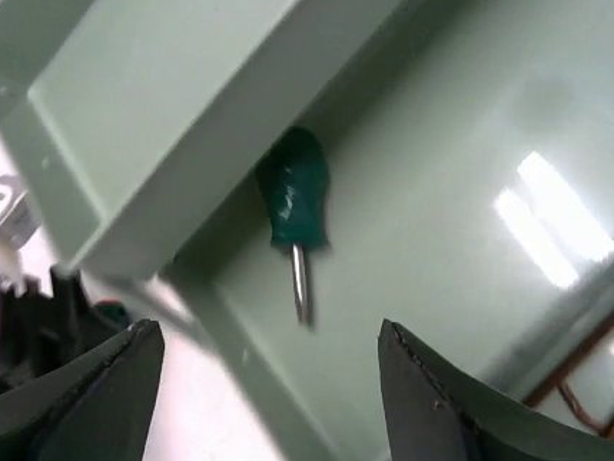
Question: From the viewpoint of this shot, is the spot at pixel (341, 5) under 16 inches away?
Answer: Yes.

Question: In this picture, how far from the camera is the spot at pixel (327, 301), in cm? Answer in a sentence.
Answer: The spot at pixel (327, 301) appears at a camera distance of 27.7 centimetres.

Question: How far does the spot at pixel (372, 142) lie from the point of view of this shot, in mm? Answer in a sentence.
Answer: The estimated depth of the spot at pixel (372, 142) from the camera is 288 millimetres.

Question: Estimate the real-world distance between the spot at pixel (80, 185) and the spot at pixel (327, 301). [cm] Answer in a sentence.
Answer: From the spot at pixel (80, 185) to the spot at pixel (327, 301) it is 13.6 centimetres.

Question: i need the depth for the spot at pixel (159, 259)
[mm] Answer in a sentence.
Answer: The estimated depth of the spot at pixel (159, 259) from the camera is 246 millimetres.

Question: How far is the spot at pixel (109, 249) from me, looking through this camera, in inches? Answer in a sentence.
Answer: The distance from the camera to the spot at pixel (109, 249) is 8.7 inches.

